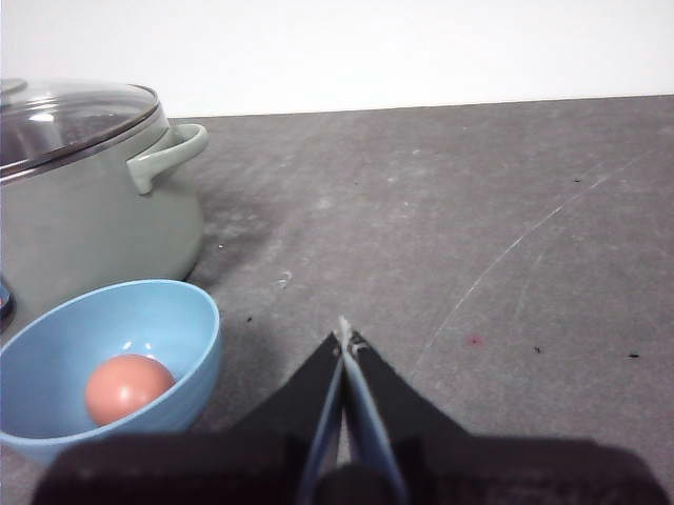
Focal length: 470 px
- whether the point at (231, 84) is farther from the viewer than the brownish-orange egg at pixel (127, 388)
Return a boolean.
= True
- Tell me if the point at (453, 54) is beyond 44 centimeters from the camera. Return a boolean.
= True
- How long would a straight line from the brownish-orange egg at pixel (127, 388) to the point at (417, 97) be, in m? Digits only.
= 0.631
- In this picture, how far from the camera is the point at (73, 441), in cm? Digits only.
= 20.2
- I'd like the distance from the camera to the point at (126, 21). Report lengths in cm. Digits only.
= 78.9
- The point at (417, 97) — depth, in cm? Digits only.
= 75.0
